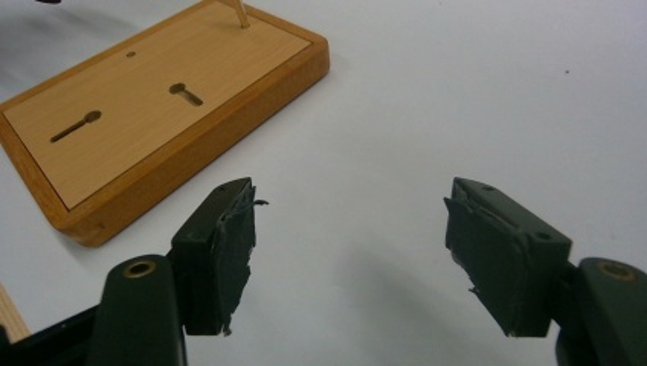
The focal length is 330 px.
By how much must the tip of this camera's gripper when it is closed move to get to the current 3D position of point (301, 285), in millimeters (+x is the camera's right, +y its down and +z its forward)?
(-18, 36, 26)

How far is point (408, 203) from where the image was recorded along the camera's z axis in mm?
156

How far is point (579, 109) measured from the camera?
0.593 feet

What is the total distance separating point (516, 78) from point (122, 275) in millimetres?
222

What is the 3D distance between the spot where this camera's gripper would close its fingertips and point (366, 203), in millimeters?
47

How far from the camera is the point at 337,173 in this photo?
17.0cm

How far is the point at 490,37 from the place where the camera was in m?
0.226

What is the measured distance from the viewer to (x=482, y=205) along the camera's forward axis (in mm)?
82

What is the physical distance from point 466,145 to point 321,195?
0.080 metres

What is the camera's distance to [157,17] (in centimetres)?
28.4

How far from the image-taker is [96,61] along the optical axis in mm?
212

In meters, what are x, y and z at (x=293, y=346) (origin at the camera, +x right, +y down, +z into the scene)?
(-0.011, 0.062, 0.125)

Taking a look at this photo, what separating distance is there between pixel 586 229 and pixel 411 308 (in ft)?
0.279

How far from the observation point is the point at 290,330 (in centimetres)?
12.8

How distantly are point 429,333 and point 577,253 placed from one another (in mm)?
71

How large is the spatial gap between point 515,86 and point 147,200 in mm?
213

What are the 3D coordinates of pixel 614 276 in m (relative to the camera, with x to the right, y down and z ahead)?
(0.053, 0.017, 0.060)

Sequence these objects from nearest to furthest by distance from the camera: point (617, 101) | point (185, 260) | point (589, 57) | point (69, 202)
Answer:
point (185, 260) → point (69, 202) → point (617, 101) → point (589, 57)

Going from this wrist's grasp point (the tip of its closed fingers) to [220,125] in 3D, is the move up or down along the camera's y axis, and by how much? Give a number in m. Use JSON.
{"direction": "up", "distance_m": 0.036}

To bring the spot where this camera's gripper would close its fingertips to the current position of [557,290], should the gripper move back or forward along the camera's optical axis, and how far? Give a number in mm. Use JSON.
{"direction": "back", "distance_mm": 47}

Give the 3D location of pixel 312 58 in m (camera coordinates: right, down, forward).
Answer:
(-0.006, -0.073, 0.196)

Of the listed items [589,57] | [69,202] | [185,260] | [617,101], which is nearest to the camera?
[185,260]

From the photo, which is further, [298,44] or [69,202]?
[298,44]

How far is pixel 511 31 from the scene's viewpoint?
0.227 metres

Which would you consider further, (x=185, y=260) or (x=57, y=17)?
(x=57, y=17)

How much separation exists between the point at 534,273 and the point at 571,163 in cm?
12.7

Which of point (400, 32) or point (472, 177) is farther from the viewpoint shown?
point (400, 32)
